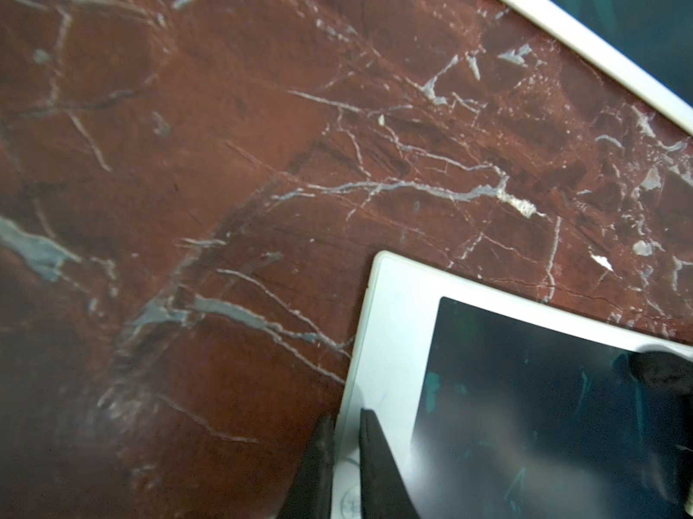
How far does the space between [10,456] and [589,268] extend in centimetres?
20.8

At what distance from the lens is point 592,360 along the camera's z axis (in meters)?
0.13

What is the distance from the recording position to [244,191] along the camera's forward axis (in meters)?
0.09

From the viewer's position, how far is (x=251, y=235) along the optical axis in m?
0.09

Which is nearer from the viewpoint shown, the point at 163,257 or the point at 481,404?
the point at 163,257

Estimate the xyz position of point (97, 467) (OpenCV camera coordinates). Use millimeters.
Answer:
(-69, 54, 80)

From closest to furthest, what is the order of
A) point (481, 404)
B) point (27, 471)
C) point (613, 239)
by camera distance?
point (27, 471) < point (481, 404) < point (613, 239)

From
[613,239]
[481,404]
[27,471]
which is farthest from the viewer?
[613,239]

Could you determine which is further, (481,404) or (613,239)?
(613,239)

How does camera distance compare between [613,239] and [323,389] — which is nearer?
[323,389]

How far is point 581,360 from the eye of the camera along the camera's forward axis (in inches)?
4.92

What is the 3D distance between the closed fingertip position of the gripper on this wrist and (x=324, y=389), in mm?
12

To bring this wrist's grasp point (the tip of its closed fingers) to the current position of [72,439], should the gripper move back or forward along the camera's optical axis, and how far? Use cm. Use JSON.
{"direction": "back", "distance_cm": 1.7}

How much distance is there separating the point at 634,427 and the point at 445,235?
12.8cm

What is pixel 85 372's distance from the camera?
0.259 ft

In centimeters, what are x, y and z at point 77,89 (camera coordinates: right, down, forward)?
(-7.3, -4.3, 7.8)

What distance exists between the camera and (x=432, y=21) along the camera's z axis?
0.11 metres

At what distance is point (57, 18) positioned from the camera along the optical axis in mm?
76

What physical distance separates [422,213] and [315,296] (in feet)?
0.16

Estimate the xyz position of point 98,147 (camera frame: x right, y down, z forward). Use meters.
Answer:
(-0.068, -0.029, 0.079)

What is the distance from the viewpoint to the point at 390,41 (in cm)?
10.3

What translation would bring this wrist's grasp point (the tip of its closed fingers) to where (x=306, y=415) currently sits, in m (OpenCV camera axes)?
(-0.013, -0.002, 0.001)

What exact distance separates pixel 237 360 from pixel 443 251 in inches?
3.13

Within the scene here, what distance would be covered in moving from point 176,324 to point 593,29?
0.19 meters

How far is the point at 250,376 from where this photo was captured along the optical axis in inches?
3.58

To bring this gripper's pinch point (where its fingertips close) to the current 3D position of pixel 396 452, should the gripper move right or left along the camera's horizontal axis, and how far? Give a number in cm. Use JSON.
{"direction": "right", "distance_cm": 1.8}

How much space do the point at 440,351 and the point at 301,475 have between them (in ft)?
0.20
